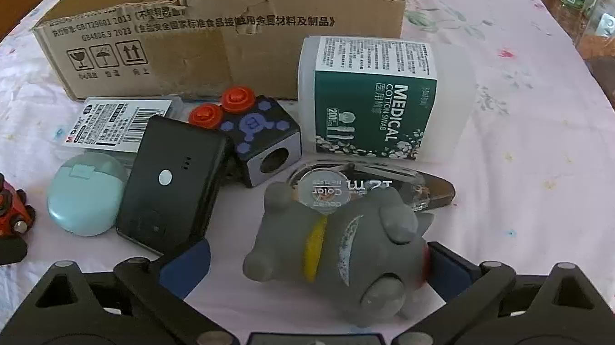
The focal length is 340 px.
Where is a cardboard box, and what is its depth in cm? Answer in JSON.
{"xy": [111, 41], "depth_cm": 17.5}
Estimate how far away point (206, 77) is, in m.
0.198
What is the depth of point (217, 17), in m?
0.163
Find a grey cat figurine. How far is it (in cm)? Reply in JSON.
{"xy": [364, 254], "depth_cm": 10.6}
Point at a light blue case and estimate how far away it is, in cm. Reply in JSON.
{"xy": [88, 187], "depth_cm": 15.3}
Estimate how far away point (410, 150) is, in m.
0.173
